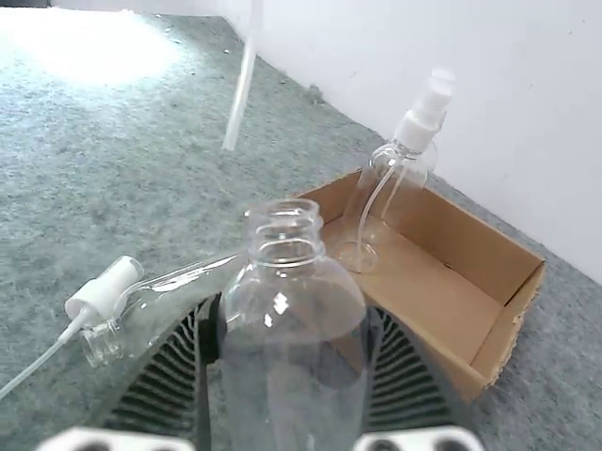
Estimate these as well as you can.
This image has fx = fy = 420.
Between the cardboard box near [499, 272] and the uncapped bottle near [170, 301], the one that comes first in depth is the uncapped bottle.
